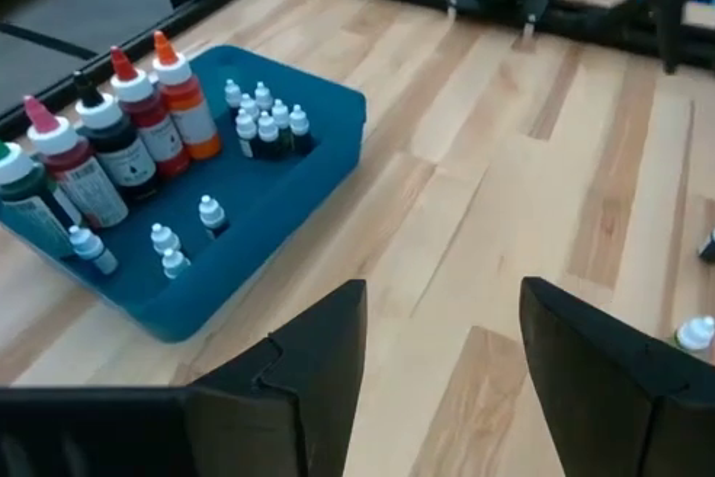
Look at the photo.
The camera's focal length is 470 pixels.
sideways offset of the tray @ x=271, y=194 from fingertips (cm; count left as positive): 11.0
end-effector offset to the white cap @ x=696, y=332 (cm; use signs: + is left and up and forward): -17.9, -11.6, 16.3
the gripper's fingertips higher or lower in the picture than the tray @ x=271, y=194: lower
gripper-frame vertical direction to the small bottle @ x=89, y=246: down
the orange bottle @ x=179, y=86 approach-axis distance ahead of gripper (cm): 31.6
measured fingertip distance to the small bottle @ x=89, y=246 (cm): 33.6
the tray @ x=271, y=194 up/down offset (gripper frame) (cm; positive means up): -4.6
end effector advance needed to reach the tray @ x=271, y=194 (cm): 23.7
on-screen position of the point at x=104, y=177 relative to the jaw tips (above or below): above
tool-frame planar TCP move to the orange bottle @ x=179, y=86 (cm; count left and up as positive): 20.3, 2.6
